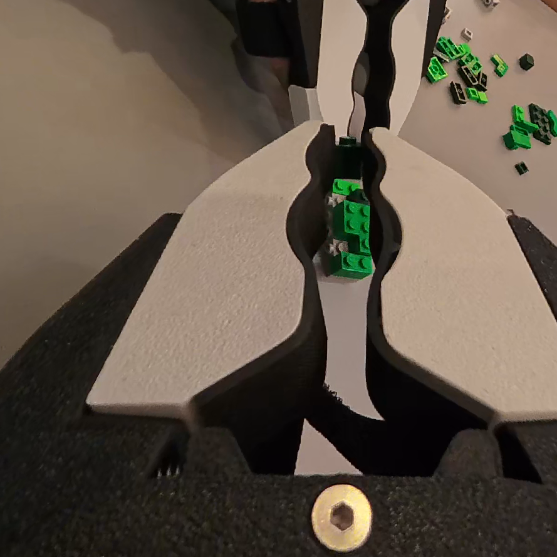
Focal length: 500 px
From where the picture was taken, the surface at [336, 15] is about 7 inches away.
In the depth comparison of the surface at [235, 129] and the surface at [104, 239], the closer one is the surface at [104, 239].
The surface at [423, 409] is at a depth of 3 inches.
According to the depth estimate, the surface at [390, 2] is 8 inches from the camera.
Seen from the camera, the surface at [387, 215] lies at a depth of 4 inches.
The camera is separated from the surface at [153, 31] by 9 inches.
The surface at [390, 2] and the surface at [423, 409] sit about 8 inches from each other.
